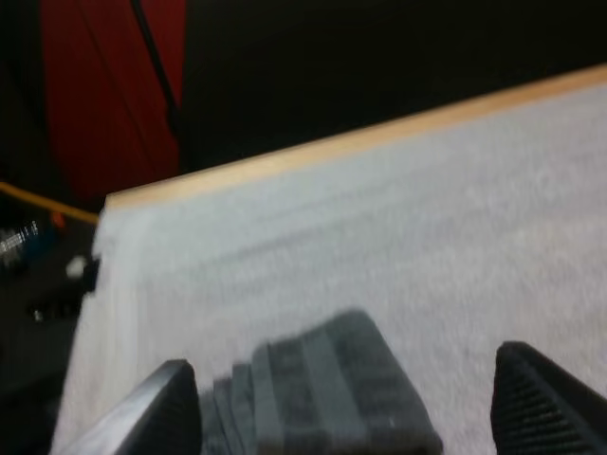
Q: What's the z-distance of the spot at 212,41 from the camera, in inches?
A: Depth: 40.5 in.
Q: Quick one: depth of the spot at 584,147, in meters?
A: About 0.585 m from the camera.
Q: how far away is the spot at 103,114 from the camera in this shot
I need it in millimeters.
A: About 1189 mm from the camera.
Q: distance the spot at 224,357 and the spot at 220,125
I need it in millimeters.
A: Approximately 747 mm.
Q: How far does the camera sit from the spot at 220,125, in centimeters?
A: Maybe 112.5 cm.
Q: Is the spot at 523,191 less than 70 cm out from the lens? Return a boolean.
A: True
